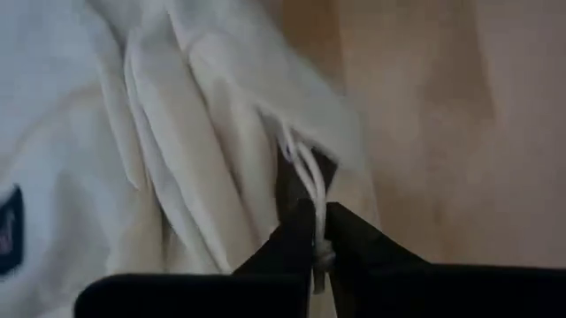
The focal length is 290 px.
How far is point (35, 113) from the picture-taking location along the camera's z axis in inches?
8.05

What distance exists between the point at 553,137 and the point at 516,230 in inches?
2.35

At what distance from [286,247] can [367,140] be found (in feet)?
0.479

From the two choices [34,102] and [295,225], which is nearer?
[295,225]

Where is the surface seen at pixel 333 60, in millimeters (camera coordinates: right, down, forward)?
(36, -75, 210)

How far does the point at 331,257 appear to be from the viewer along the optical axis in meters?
0.084

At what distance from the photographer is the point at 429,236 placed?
179mm

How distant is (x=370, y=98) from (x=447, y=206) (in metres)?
0.086

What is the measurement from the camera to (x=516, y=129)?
173mm

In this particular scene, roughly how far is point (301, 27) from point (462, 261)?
196mm

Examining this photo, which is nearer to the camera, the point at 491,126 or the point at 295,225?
the point at 295,225

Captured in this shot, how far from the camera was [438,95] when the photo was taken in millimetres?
188

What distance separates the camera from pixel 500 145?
0.572 feet

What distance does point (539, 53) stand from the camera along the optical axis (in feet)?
0.574

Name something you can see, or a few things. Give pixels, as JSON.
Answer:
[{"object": "thin white zipper cord", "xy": [308, 172]}]

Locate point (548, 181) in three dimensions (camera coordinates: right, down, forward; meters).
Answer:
(0.154, 0.011, 0.165)

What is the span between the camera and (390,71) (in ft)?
0.650
